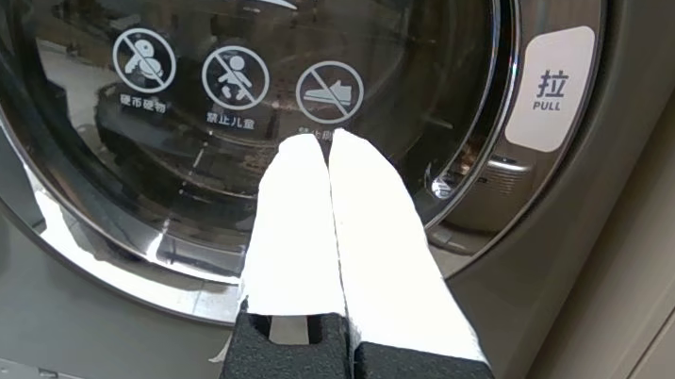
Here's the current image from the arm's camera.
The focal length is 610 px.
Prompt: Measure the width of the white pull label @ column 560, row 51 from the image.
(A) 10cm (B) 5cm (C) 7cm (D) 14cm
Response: (B)

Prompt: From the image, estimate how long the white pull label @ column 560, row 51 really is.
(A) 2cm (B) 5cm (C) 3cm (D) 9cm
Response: (D)

